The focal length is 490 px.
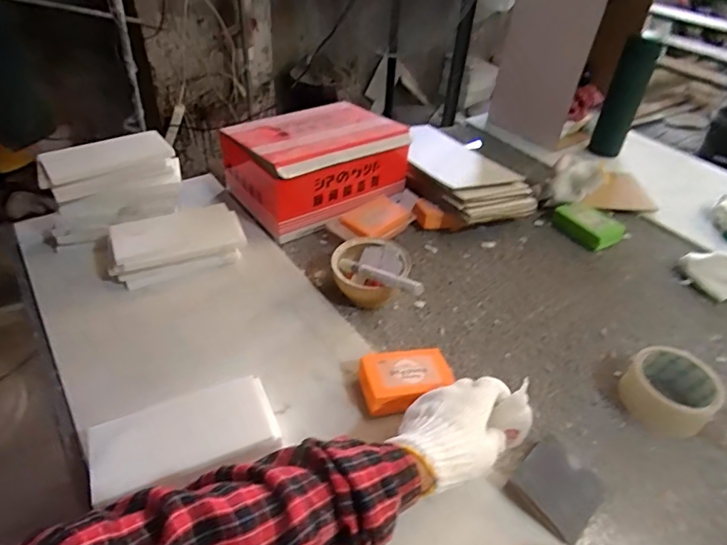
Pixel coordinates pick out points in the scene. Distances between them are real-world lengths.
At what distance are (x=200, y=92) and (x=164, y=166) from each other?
1424 millimetres

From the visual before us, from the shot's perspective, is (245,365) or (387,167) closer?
(245,365)

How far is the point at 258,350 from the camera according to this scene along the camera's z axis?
1.898ft

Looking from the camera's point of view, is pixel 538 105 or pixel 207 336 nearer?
pixel 207 336

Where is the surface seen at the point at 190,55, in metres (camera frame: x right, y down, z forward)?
(-0.642, -0.802, 1.823)

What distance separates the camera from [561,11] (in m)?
0.883

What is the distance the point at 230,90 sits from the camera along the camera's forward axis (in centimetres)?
186.2

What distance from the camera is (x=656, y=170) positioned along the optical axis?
0.987m

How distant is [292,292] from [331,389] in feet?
0.530

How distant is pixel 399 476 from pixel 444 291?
1.167 ft

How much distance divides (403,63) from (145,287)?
7.860ft

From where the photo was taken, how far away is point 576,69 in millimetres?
913

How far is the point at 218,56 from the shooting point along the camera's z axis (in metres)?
1.805

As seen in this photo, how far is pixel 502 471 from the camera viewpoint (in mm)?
480

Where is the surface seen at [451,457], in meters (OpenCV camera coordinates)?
(0.068, 0.144, 0.380)

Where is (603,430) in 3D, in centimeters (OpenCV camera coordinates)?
(25.7, 16.9, 51.9)

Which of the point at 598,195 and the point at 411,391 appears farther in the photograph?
the point at 598,195

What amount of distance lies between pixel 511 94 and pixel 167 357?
822 mm

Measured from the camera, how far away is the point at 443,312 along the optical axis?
25.19 inches

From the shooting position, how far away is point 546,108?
3.180 ft

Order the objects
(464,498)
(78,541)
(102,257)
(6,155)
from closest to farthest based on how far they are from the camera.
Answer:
(78,541)
(464,498)
(102,257)
(6,155)

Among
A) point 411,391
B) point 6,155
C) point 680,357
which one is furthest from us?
point 6,155

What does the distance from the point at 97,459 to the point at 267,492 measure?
0.687ft
